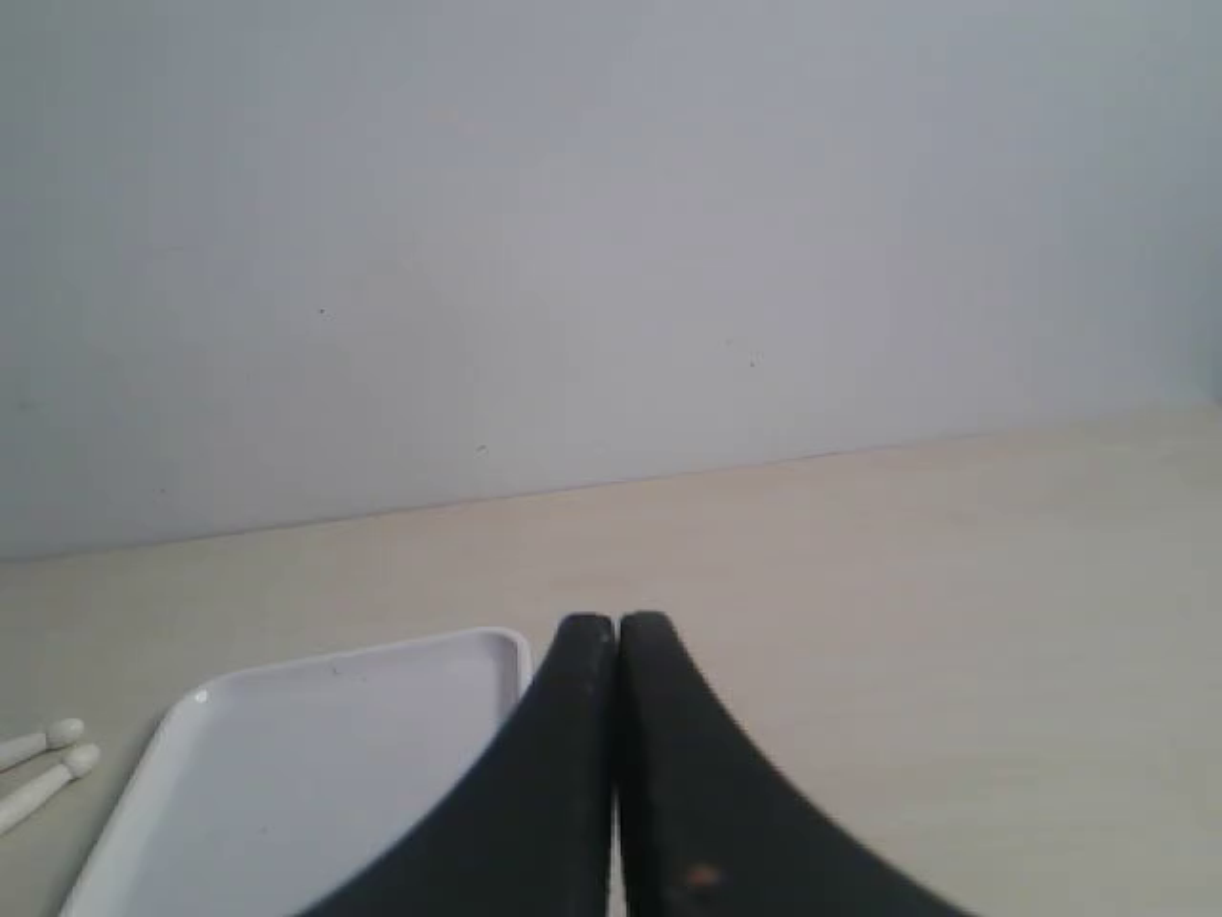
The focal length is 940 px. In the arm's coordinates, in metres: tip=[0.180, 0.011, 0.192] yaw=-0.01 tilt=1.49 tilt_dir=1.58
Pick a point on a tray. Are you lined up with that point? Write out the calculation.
Tray: at (287, 767)
Where the gripper would land if lowered vertically: below the image
Gap right in the image ≈ -0.188 m
Gap up in the image ≈ 0.245 m
Image right, in the arm's axes = (cos(yaw), sin(yaw)) = (cos(-0.01), sin(-0.01)) = (1.000, -0.010)
Image up, in the arm's axes = (-sin(yaw), cos(yaw)) = (0.010, 1.000)
Move = gap right * image right + gap up * image up = -0.188 * (1.000, -0.010) + 0.245 * (0.010, 1.000) = (-0.186, 0.247) m
Goal = tip + move = (0.180, 0.011) + (-0.186, 0.247) = (-0.006, 0.258) m
Distance to move = sqrt((-0.186)^2 + 0.247^2) = 0.309 m
Lined up (within 0.02 m)? 0.309 >= 0.02, so no
